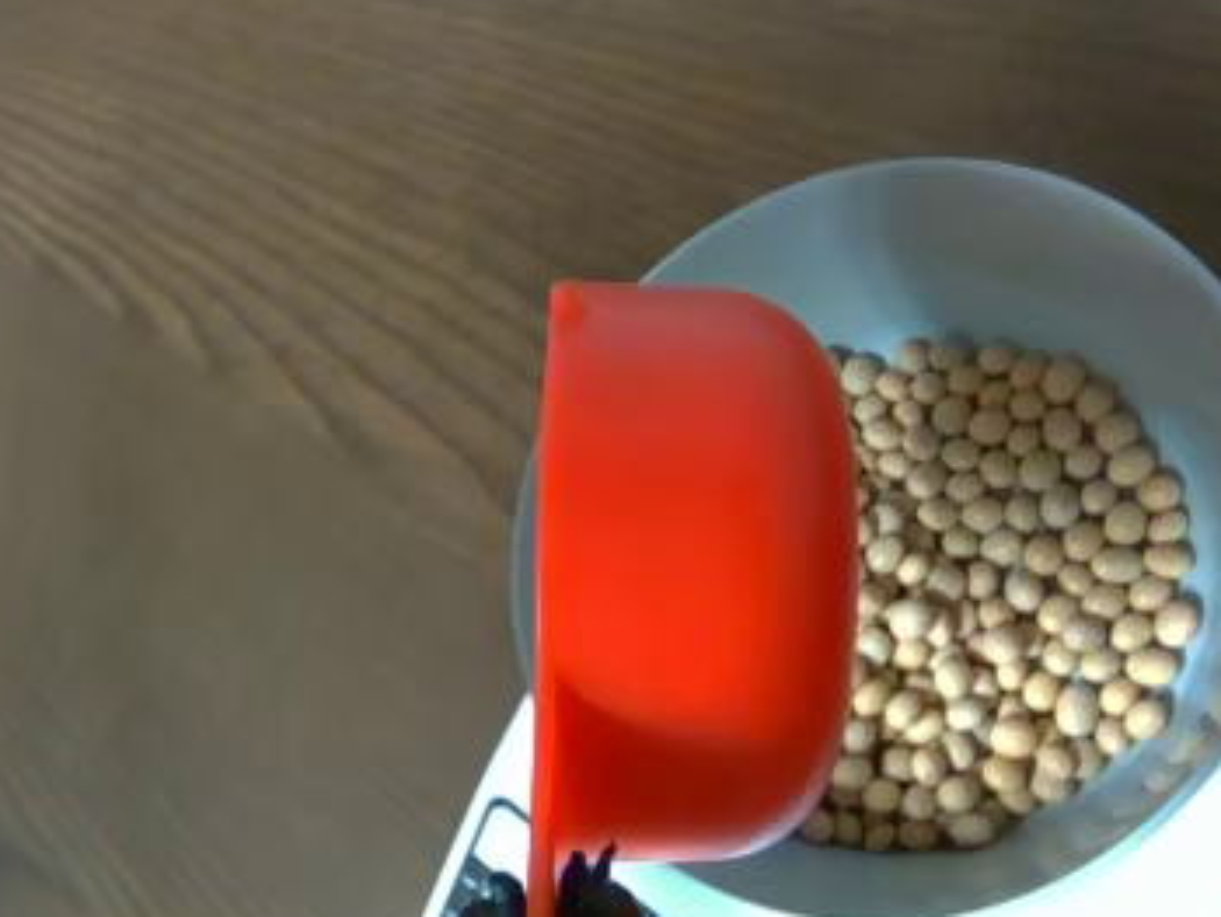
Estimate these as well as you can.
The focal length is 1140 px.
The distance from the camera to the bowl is 19.3 cm.
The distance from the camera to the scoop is 9.8 cm.
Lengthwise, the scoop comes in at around 5.5 cm.
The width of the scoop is 2.8 cm.
